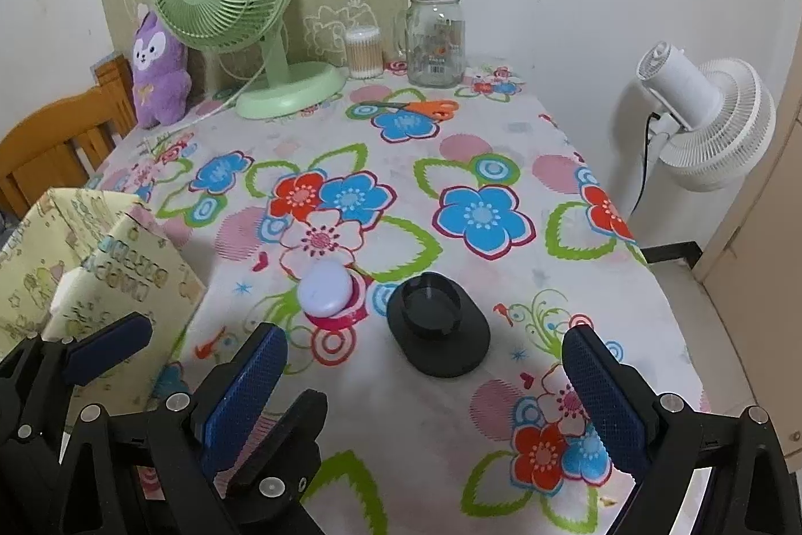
By my estimate, the black cup-shaped holder at (437, 323) is 19 centimeters from the camera.
The width across the black cup-shaped holder at (437, 323) works out to 5 centimeters.
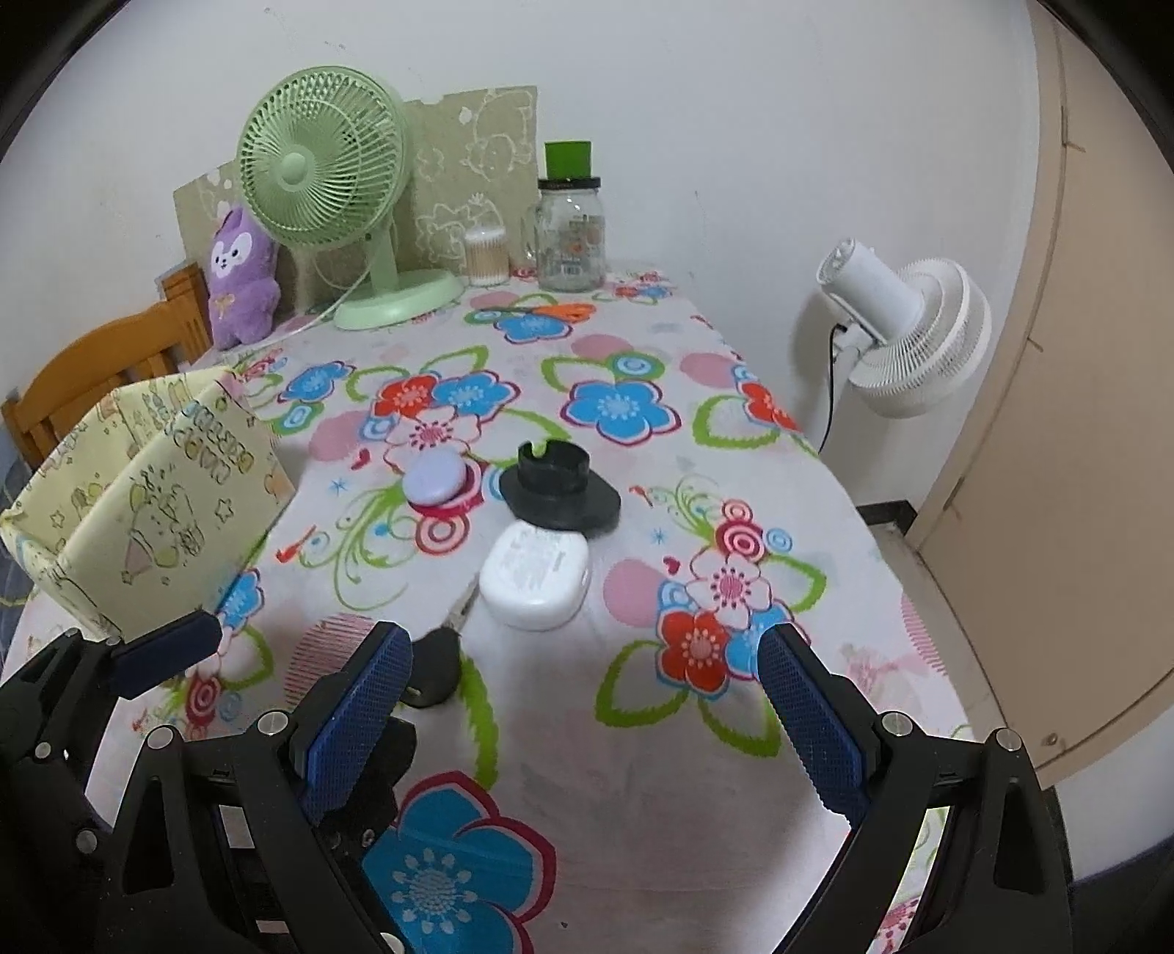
By my estimate, the flowered cloth at (609, 787) is 14 centimeters from the camera.
The width across the black round holder works out to 6 centimeters.
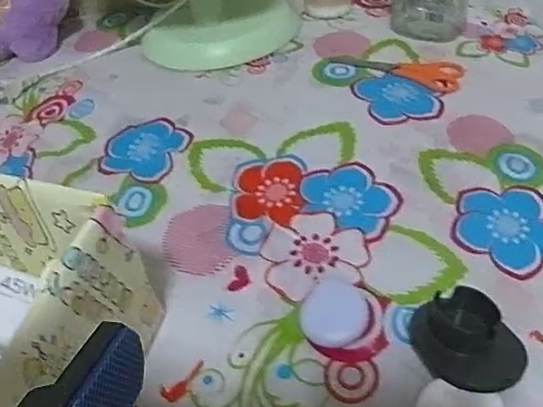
By my estimate, the black round holder at (462, 341) is 27 centimeters from the camera.
